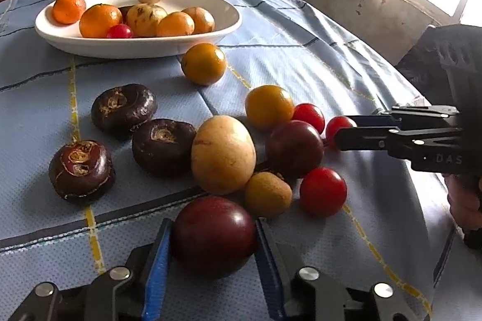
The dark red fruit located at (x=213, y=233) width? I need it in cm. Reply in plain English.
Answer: About 3.7 cm across.
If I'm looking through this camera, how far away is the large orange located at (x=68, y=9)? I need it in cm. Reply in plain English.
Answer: The depth is 23.3 cm.
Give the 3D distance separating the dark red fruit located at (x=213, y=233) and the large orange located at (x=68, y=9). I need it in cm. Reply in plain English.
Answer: It's about 31.0 cm.
